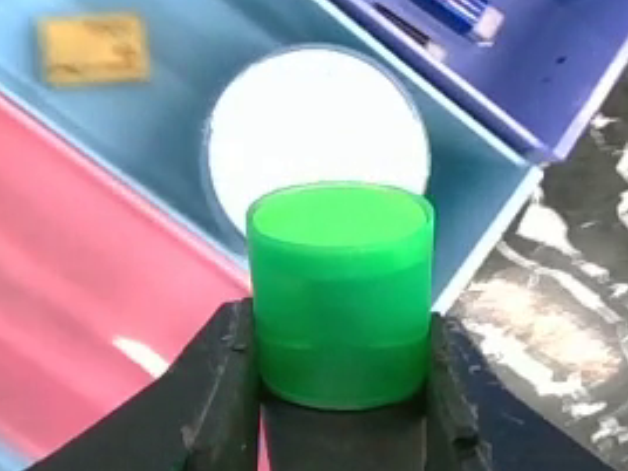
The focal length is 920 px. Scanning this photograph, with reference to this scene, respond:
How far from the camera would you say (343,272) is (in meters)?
0.12

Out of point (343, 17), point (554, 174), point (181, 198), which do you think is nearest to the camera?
point (343, 17)

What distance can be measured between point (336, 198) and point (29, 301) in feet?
0.68

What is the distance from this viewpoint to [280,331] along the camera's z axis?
0.13 metres

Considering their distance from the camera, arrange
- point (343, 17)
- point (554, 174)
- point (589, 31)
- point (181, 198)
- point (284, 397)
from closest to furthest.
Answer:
point (284, 397), point (343, 17), point (589, 31), point (181, 198), point (554, 174)

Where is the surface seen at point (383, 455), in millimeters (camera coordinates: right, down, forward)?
(10, 33, 136)

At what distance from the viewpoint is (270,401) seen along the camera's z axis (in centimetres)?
13.4

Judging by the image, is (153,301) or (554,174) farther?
(554,174)

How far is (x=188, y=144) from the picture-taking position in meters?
0.31

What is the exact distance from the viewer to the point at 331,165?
25.3 centimetres

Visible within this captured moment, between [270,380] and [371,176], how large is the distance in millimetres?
132

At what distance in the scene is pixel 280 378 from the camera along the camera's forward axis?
0.13 metres

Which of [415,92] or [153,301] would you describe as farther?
[153,301]

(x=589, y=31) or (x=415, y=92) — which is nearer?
(x=415, y=92)

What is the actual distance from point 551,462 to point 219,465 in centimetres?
3.1

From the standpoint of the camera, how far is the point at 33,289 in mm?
311

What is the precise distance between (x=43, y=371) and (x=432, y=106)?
0.15 metres

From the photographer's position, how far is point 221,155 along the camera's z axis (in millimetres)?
248

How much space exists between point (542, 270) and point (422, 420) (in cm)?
22.2

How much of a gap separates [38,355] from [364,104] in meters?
0.14

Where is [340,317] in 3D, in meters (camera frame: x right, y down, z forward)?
(0.004, 0.011, 0.123)

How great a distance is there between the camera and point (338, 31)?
0.26 meters

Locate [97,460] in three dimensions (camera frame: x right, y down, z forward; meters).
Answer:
(-0.019, 0.020, 0.083)
